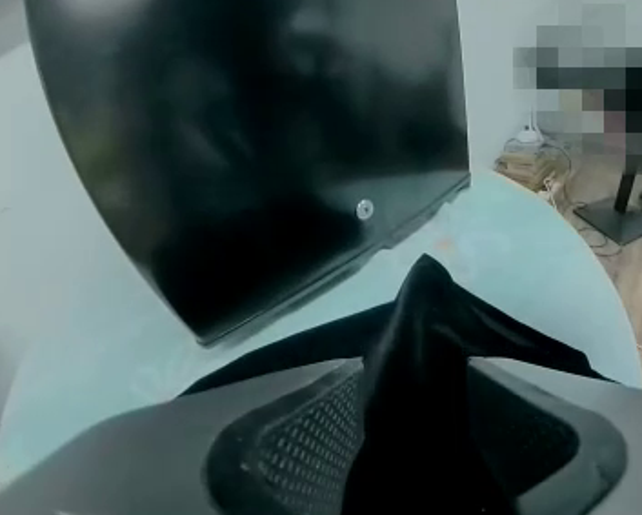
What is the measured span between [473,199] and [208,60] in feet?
1.166

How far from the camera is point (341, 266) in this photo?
293mm

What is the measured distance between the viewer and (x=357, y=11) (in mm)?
182

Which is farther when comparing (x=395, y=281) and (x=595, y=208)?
(x=595, y=208)

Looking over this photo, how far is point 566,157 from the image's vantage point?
4.178ft

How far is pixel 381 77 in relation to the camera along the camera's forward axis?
0.724 feet

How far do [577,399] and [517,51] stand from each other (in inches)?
73.86

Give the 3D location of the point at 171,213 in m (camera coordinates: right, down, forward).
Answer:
(-0.113, -0.030, 0.208)

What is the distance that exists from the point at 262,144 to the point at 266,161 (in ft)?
0.043

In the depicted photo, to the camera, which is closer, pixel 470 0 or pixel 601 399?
pixel 601 399

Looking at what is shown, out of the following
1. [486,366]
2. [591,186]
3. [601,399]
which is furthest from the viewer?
[591,186]

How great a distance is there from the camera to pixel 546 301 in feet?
0.633

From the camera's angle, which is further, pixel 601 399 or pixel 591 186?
pixel 591 186

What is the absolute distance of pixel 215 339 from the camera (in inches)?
10.74

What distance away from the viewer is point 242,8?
15.5 centimetres

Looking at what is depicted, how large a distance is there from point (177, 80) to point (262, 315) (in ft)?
0.693

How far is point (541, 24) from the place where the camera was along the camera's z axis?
976 millimetres

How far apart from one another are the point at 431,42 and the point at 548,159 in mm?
1691

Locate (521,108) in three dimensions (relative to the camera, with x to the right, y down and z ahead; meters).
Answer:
(1.228, -0.968, 1.265)

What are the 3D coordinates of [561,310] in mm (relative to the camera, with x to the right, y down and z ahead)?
(205, 55, 180)

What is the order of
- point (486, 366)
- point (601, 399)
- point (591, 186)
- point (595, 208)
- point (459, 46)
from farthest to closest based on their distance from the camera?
point (591, 186) → point (595, 208) → point (459, 46) → point (486, 366) → point (601, 399)

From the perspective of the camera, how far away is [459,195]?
0.361 metres

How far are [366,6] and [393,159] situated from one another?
0.496 ft
